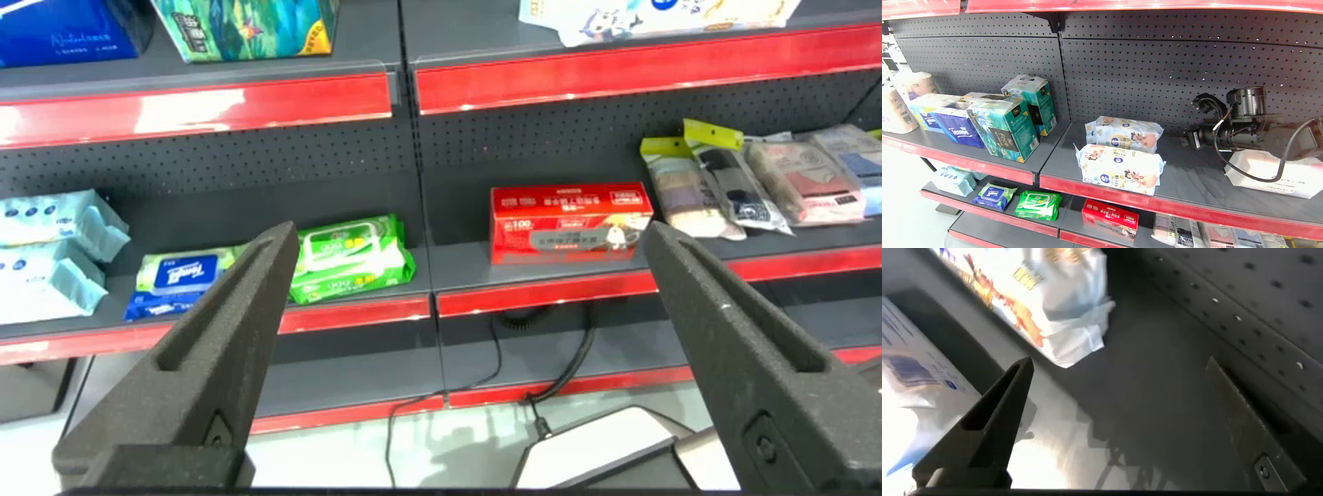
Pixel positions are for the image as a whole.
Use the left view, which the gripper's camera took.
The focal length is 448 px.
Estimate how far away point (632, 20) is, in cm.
35.0
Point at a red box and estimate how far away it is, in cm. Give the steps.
Position in the image: (570, 219)
Edges: (490, 226), (649, 219)
Span in pixels = sqrt((649 - 490)^2 + (226 - 219)^2) = 159 px
Physical span: about 21.5 cm
Distance from the camera = focal length * physical span / span in pixels = 448 * 21.5 / 159 = 60.6 cm
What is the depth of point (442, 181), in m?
0.765
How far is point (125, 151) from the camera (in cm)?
70.7
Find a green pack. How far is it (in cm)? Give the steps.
Position in the image: (351, 255)
Edges: (341, 223), (355, 293)
Span in pixels = sqrt((355 - 341)^2 + (293 - 223)^2) = 71 px
Physical span: about 10.2 cm
Distance from the camera = focal length * physical span / span in pixels = 448 * 10.2 / 71 = 64.4 cm
